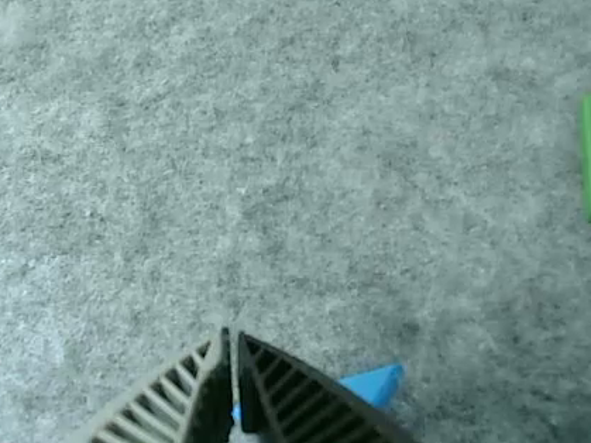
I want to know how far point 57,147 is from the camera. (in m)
0.232
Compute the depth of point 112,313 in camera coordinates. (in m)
0.201
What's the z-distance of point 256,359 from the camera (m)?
0.120
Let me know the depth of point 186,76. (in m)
0.226
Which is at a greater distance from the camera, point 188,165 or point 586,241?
point 188,165
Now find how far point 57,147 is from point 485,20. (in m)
0.153
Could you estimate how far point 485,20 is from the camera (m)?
0.200
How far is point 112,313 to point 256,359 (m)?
0.095
